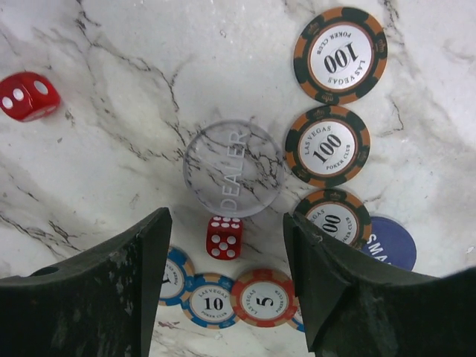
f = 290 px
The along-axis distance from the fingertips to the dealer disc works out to 19 millimetres.
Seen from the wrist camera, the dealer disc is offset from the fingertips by 3 millimetres to the right.
